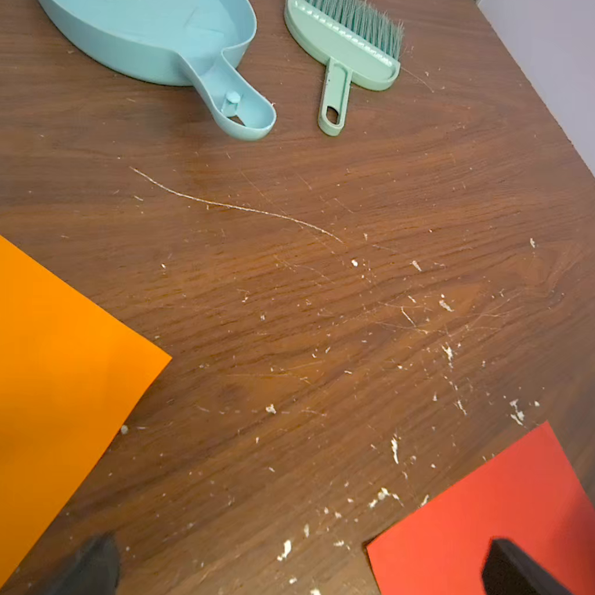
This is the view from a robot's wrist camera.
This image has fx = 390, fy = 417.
### Where, right or left, would the blue dustpan at 152,10 be in a top-bottom flipped copy of the picture?
left

### To bring the green brush at 343,36 within the gripper's grasp, should the gripper travel toward the camera image's right side?
yes

### From the camera's view, a person staring at the green brush at 343,36 hears 'look at the blue dustpan at 152,10'. Which way do they turn, right or left?
left

